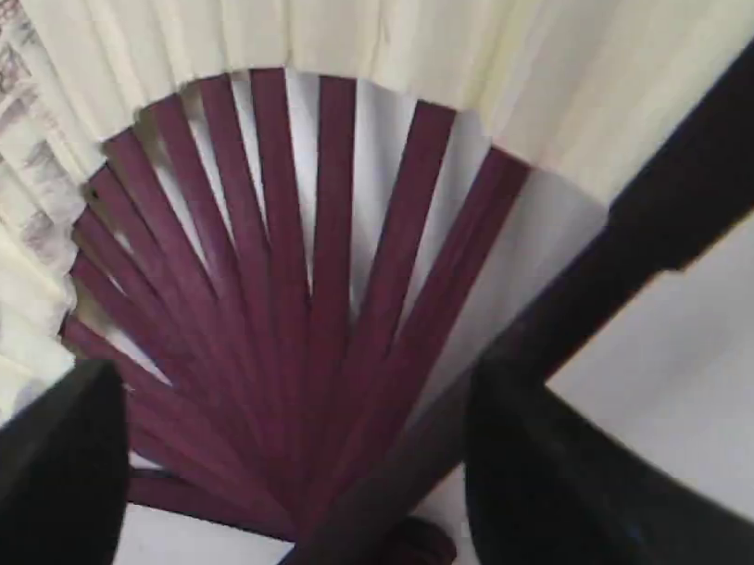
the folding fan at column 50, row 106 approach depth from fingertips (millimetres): 119
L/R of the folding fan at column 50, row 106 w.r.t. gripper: left
